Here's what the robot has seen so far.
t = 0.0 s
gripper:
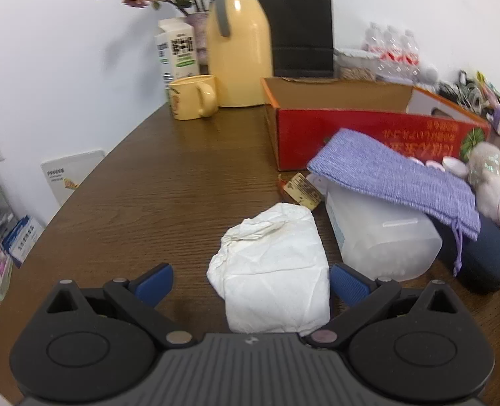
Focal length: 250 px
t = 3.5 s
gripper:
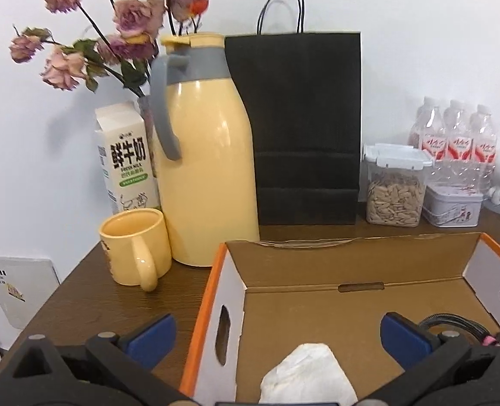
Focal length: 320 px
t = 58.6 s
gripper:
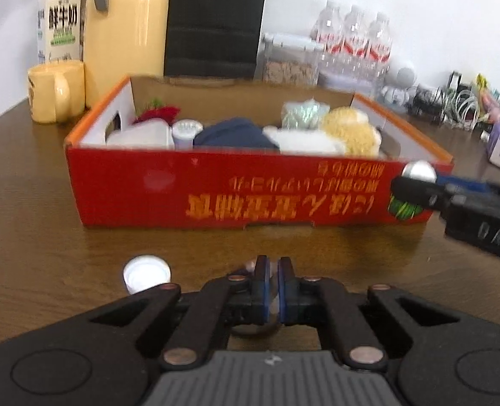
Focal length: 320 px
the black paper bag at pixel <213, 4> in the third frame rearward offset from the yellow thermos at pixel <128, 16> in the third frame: 12.2 centimeters.
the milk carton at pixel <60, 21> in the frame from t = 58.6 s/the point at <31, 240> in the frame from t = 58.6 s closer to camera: The point at <31, 240> in the frame from t = 58.6 s.
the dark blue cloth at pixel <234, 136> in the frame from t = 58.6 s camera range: 29.1 centimeters.
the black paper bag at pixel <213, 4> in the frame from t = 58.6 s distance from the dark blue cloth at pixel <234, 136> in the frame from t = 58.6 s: 37.8 centimeters.
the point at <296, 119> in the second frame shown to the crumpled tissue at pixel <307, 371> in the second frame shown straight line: 38.7 centimeters.
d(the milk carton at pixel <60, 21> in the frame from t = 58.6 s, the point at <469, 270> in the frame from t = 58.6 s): 69.4 centimeters.
